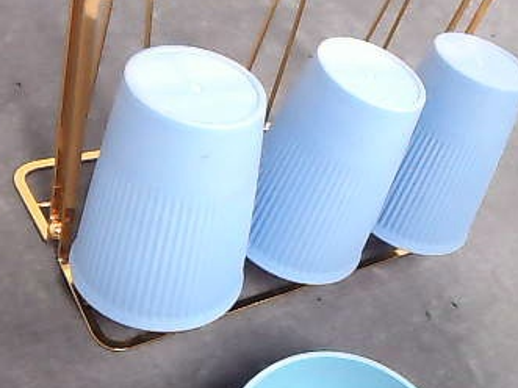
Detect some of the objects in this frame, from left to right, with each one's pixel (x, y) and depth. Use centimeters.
light blue ribbed cup: [160, 244]; 28.9 cm
light blue ribbed cup: [335, 146]; 31.4 cm

